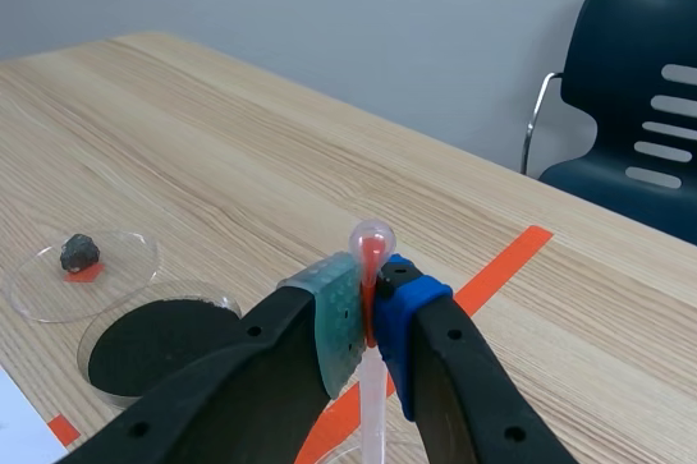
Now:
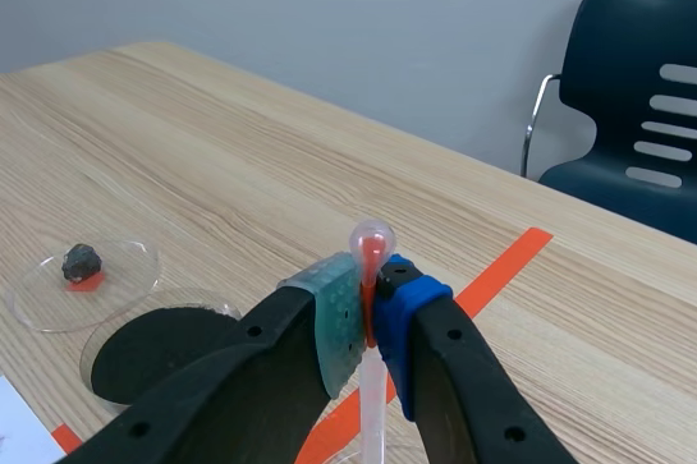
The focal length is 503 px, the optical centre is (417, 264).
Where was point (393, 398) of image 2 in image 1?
[391, 394]
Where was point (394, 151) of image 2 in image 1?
[395, 147]
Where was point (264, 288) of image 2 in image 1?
[263, 281]
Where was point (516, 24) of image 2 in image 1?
[518, 22]
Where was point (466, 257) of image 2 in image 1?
[466, 254]
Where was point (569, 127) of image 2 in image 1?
[570, 125]
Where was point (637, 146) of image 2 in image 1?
[637, 146]
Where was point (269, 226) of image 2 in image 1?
[269, 220]
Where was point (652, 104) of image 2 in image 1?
[654, 104]
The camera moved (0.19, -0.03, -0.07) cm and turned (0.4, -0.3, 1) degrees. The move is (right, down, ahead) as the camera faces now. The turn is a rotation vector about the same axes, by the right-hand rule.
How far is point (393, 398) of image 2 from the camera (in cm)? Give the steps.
In image 1: (391, 394)
Lens distortion: small
Without the rotation = (391, 394) rotated by (-0.4, 0.3, -1) degrees = (396, 398)
Disparity in x = 396 − 393 = 3 px, too small to triangulate
Depth ≈ 28.1 cm
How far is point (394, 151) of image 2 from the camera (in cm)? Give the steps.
In image 1: (395, 147)
Lens distortion: small
Without the rotation = (395, 147) rotated by (-0.4, 0.3, -1) degrees = (396, 151)
Disparity in x = 396 − 394 = 2 px, too small to triangulate
Depth ≈ 50.0 cm
